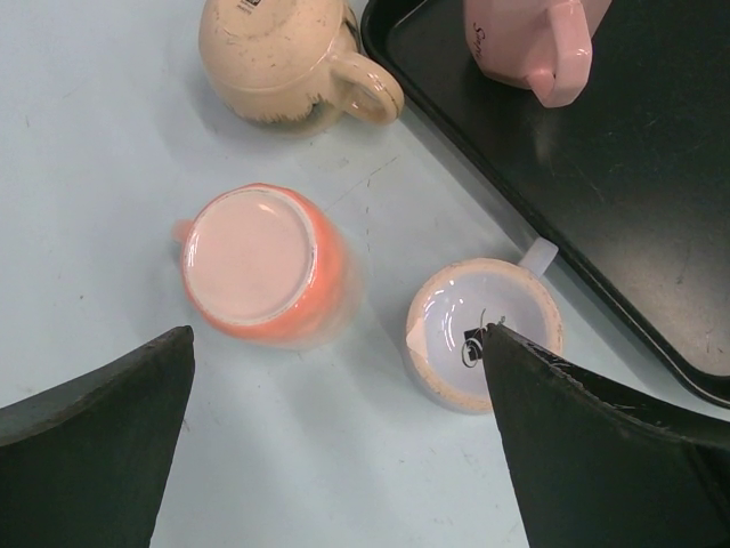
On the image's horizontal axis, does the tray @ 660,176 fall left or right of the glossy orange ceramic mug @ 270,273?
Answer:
Right
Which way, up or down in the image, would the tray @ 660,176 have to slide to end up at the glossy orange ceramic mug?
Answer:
Down
